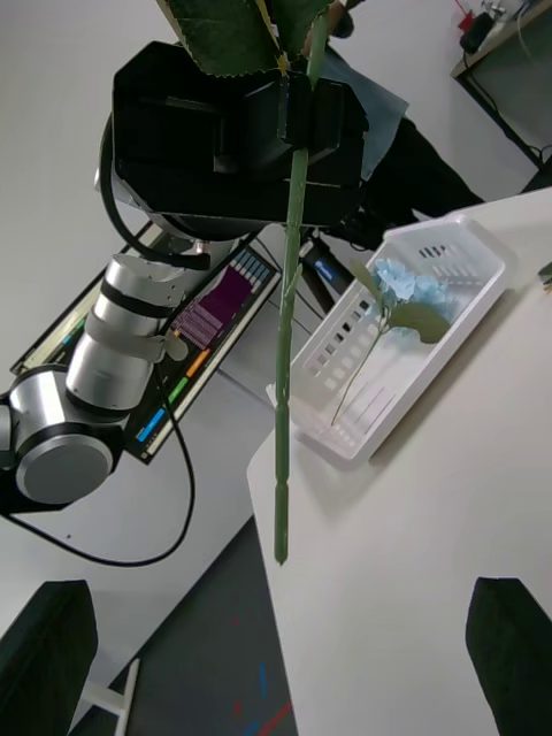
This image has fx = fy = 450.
When the blue flower located at x=403, y=286 and the surface at x=23, y=50 are compared by camera distance, the farther is the surface at x=23, y=50.
